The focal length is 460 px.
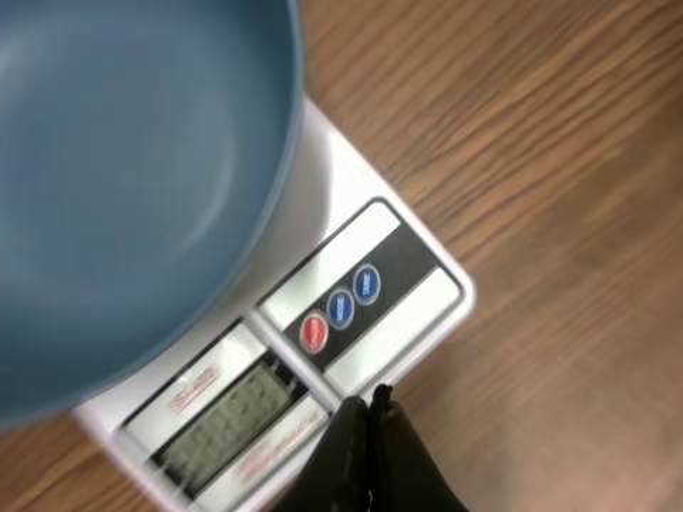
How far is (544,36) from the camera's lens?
212 mm

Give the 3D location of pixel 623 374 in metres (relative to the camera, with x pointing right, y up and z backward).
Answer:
(0.126, -0.053, -0.195)

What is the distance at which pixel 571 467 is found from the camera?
0.193 m

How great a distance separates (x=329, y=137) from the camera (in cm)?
19.2

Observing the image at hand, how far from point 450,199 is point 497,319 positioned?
0.189ft

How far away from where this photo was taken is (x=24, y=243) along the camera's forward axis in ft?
0.588

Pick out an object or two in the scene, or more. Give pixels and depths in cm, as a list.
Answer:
- buttons (340,306): 18.8 cm

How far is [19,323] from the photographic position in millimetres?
163

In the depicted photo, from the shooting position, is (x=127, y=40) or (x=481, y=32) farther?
(x=481, y=32)

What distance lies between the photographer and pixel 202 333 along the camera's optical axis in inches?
7.39

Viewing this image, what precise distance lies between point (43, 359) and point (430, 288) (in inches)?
5.31

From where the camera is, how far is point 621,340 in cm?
19.6

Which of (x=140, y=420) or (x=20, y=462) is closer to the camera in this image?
(x=140, y=420)

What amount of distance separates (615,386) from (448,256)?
9.6 centimetres

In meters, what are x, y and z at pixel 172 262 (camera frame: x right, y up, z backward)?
(-0.063, -0.002, -0.179)

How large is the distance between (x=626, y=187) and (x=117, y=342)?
217mm

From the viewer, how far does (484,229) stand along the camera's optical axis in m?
0.205
